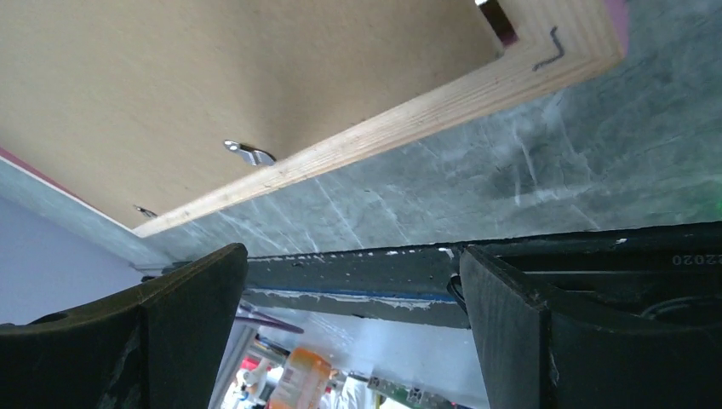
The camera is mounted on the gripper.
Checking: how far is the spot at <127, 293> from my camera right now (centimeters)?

Looks like 9.1 cm.

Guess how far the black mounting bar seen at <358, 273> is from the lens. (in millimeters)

Depth: 286 mm.

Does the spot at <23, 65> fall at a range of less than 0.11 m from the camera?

No

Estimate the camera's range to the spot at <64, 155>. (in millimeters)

Estimated at 296 mm.

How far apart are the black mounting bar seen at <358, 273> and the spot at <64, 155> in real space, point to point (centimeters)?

They're about 25.7 cm apart.

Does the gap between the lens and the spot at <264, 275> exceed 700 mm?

No

